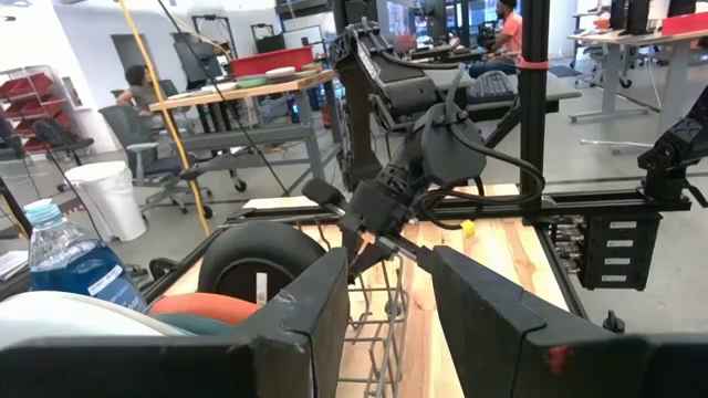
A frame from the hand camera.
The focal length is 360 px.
Q: Tell me how wide the white waste bin is. Reply in plain English.
A: The estimated width of the white waste bin is 33 centimeters.
Q: Need depth of the white waste bin from the camera. Reply in plain English.
A: The white waste bin is at a depth of 239 centimeters.
Q: Give the true size of the white waste bin along its longest axis. Reply in plain English.
A: From one end to the other, the white waste bin is roughly 60 centimeters.
